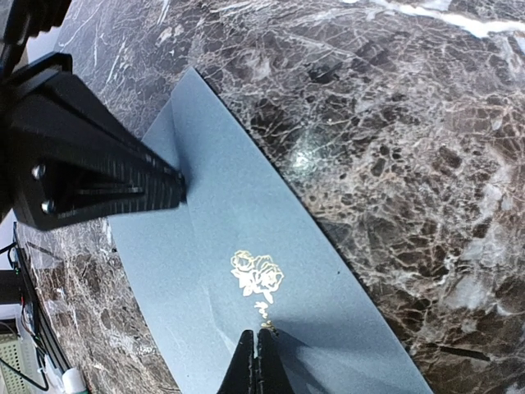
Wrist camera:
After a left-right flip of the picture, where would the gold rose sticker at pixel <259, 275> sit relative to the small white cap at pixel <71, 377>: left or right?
Left.

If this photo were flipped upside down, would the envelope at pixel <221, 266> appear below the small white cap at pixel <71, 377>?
Yes.

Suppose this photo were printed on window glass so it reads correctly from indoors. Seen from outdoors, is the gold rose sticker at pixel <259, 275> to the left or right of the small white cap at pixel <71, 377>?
Left.

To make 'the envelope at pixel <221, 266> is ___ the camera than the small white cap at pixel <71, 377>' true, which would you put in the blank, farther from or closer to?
Closer to.

